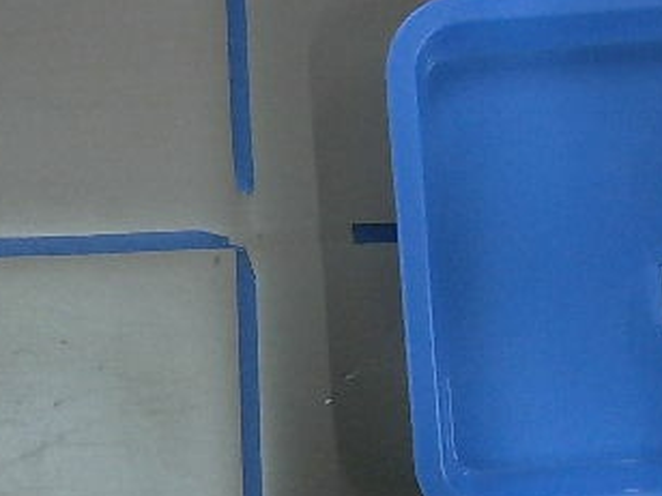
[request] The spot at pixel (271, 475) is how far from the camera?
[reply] 520 mm
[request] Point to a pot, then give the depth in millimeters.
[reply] I can't see the pot here.
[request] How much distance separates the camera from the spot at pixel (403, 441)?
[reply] 525 mm
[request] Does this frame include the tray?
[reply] Yep
